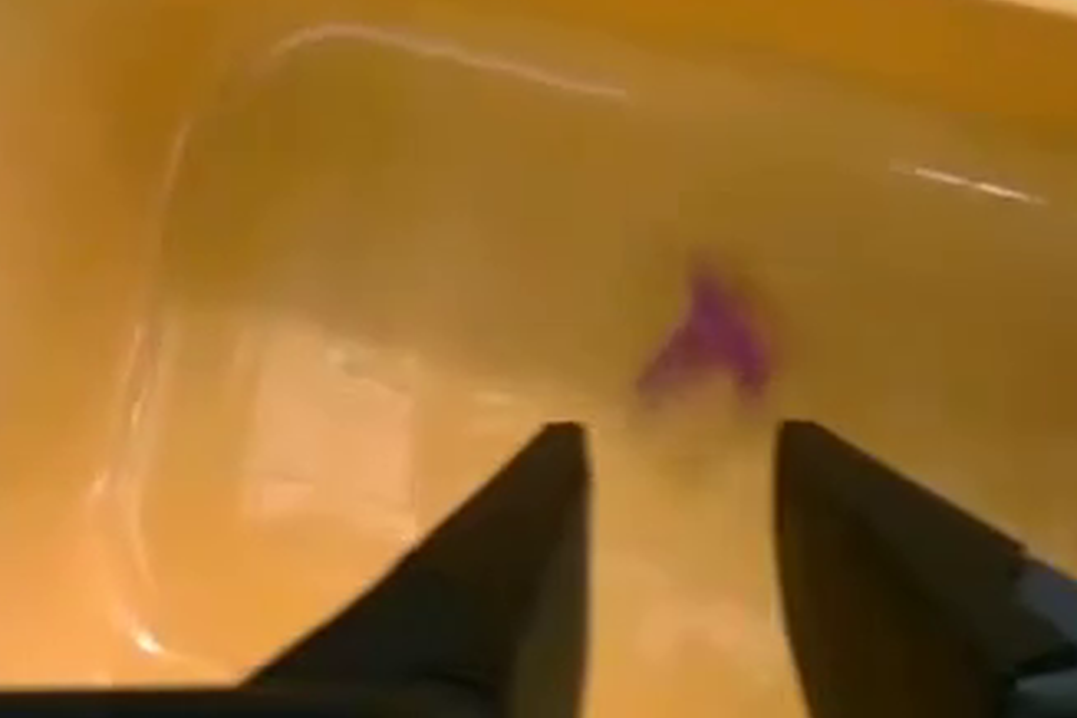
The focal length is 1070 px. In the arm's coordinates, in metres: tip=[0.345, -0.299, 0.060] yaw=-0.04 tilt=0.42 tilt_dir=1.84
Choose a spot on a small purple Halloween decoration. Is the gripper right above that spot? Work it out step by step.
Small purple Halloween decoration: at (703, 334)
Going straight down, the gripper lands at: (713, 415)
Offset right in the picture ≈ -0.002 m
Offset up in the picture ≈ 0.013 m
Picture right, in the arm's axes = (cos(yaw), sin(yaw)) = (cos(-0.04), sin(-0.04)) = (0.999, -0.040)
Picture up, in the arm's axes = (-sin(yaw), cos(yaw)) = (0.040, 0.999)
Move = offset right · picture right + offset up · picture up = -0.002 · (0.999, -0.040) + 0.013 · (0.040, 0.999) = (-0.001, 0.013) m
Target = tip + move = (0.345, -0.299) + (-0.001, 0.013) = (0.344, -0.286) m
Distance to move = √((-0.001)² + 0.013²) = 0.013 m
Lined up (within 0.02 m)? 0.013 < 0.02, so yes
